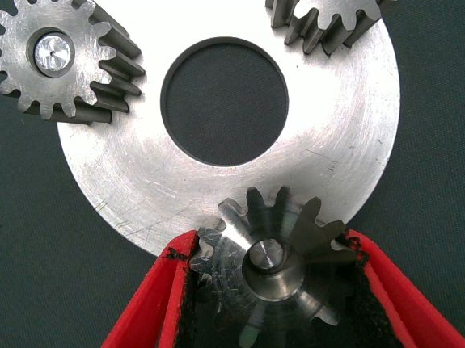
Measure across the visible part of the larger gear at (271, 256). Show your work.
True size: about 3.6 cm
Edge pixels: (247, 204), (308, 336)
Size in pixels = sqrt((308 - 247)^2 + (336 - 204)^2) = 145 px
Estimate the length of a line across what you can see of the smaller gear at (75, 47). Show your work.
True size: about 4.3 cm
Edge pixels: (19, 109), (106, 13)
Size in pixels = sqrt((106 - 19)^2 + (109 - 13)^2) = 130 px
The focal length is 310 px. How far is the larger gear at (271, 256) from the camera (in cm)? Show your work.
Distance from the camera = focal length * true size / size in pixels = 310 * 3.6 / 145 = 7.7 cm
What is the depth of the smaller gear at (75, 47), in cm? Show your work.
Distance from the camera = focal length * true size / size in pixels = 310 * 4.3 / 130 = 10.3 cm
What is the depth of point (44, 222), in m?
0.138
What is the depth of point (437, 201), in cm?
13.4
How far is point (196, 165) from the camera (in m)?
0.129
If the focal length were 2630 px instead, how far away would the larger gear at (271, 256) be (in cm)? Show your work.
Distance from the camera = focal length * true size / size in pixels = 2630 * 3.6 / 145 = 65.3 cm
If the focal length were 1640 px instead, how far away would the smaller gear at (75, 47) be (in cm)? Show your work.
Distance from the camera = focal length * true size / size in pixels = 1640 * 4.3 / 130 = 54.2 cm
